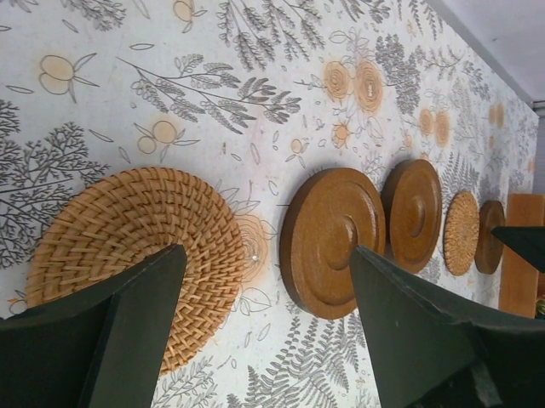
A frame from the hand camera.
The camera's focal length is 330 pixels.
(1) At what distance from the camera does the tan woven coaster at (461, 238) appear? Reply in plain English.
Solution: In camera coordinates, the tan woven coaster at (461, 238) has a depth of 40.5 centimetres.
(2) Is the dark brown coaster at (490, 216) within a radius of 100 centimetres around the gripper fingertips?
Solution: yes
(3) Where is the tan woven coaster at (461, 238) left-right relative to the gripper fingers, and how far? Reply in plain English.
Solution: I need to move sideways to line up with the tan woven coaster at (461, 238), and the move is 23.4 centimetres right.
